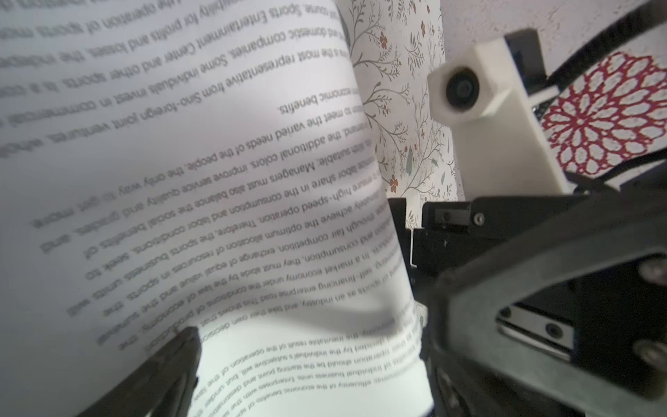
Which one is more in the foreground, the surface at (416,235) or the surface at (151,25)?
the surface at (151,25)
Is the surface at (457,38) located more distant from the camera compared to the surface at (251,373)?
yes
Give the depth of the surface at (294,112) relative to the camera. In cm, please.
about 9 cm
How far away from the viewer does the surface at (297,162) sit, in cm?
about 10 cm
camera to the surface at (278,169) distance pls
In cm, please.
about 10 cm
